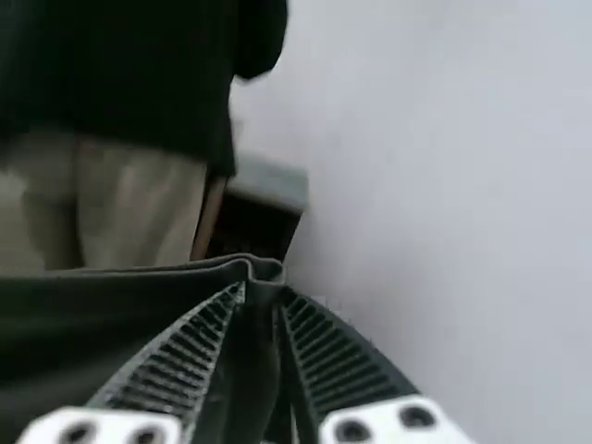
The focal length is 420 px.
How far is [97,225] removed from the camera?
0.631 m

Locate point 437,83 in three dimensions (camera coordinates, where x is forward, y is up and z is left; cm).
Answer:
(96.8, 30.5, -33.5)

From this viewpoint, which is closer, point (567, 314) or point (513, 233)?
point (567, 314)

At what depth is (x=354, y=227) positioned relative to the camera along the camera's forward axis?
1.163 m

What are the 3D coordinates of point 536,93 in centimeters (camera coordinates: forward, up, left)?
(73.0, 21.3, -42.4)

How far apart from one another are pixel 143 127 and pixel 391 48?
0.769m

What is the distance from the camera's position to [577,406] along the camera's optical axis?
0.558 m

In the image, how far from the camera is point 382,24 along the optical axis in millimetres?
1110

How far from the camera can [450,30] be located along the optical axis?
961 millimetres

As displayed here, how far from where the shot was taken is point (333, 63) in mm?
1198

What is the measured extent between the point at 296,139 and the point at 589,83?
80.6 centimetres

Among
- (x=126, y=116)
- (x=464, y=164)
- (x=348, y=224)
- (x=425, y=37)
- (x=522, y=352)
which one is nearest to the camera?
(x=126, y=116)

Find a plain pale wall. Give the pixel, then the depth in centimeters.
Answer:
(444, 166), 91.0 centimeters

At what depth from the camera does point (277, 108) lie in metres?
1.291

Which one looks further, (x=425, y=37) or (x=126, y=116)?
(x=425, y=37)

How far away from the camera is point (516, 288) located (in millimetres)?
696

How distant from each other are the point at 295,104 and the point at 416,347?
2.485 ft

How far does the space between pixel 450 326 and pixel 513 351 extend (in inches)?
6.33
